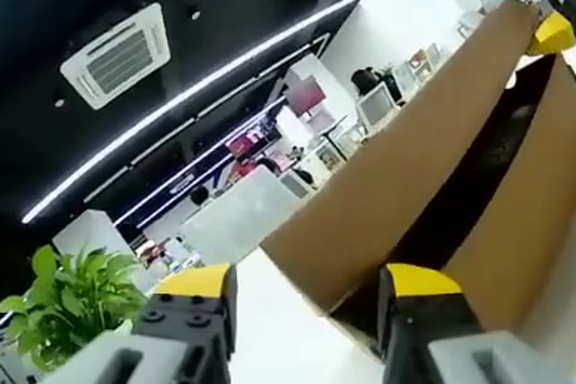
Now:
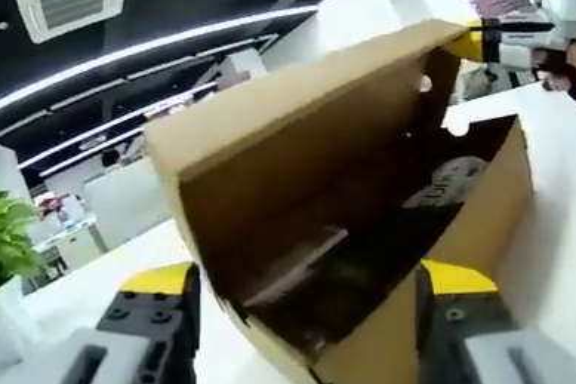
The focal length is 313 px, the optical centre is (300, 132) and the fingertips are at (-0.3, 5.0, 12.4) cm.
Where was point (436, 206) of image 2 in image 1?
[496, 165]
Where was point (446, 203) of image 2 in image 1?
[504, 160]
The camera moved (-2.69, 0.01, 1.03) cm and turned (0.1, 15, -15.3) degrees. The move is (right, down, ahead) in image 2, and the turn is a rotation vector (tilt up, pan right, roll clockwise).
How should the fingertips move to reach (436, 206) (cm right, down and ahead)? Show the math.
In image 1: (496, 165)
Lens distortion: too large to triangulate
Estimated depth ≈ 24.5 cm
Right of the camera ≈ 11.6 cm
Down from the camera ≈ 6.4 cm
Offset = (right, down, depth) - fingertips = (11.6, 6.4, 24.5) - (-0.3, 5.0, 12.4) = (11.9, 1.4, 12.1) cm
Between the fingers? no
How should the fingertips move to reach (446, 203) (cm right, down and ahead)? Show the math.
In image 1: (504, 160)
Lens distortion: too large to triangulate
Estimated depth ≈ 23.8 cm
Right of the camera ≈ 12.3 cm
Down from the camera ≈ 6.0 cm
Offset = (right, down, depth) - fingertips = (12.3, 6.0, 23.8) - (-0.3, 5.0, 12.4) = (12.6, 1.0, 11.4) cm
Between the fingers? no
